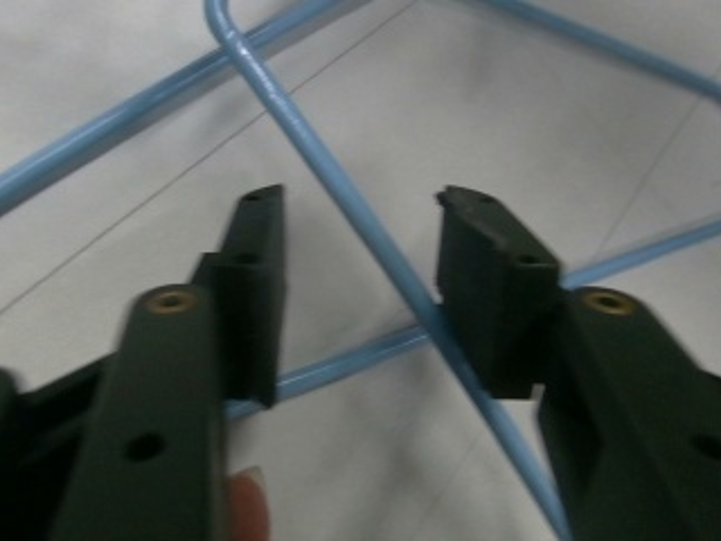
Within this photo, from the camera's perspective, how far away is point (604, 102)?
0.17m

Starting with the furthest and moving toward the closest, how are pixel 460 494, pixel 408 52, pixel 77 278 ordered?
pixel 408 52 > pixel 460 494 > pixel 77 278

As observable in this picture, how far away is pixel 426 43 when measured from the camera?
145 millimetres

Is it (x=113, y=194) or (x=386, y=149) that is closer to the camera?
(x=113, y=194)

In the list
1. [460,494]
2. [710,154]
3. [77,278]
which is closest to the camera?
[77,278]

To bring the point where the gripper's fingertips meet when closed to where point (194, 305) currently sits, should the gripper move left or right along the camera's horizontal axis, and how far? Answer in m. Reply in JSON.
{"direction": "left", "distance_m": 0.023}

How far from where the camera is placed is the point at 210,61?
0.12 meters

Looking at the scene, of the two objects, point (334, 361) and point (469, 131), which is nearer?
point (334, 361)

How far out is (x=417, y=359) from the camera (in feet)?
0.39

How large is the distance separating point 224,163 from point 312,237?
0.088 ft

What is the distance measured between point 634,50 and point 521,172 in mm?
78

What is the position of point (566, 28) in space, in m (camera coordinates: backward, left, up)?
(-0.170, -0.070, 0.083)

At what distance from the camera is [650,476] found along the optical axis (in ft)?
0.17

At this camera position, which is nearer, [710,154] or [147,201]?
[147,201]

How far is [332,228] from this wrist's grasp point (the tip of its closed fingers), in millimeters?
13

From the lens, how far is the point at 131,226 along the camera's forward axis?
101mm

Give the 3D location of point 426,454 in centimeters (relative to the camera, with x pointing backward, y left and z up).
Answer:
(-11.4, -1.5, -4.3)

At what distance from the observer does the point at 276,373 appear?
0.267 feet

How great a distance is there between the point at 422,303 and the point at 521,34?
11.0 centimetres

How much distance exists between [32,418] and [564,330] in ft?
0.25

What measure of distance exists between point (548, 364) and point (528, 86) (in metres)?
0.11

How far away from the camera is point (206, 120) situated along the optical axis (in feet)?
0.37

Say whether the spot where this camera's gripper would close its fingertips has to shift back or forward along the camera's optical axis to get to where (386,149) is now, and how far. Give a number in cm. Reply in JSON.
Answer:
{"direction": "forward", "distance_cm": 2.3}

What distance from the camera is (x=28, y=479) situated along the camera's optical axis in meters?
0.06

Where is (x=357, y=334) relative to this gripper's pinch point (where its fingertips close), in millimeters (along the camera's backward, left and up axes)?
(-7, -1, -20)

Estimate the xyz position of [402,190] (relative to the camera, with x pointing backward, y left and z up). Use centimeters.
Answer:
(-12.9, -1.1, 2.1)

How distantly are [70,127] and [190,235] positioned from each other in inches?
1.34
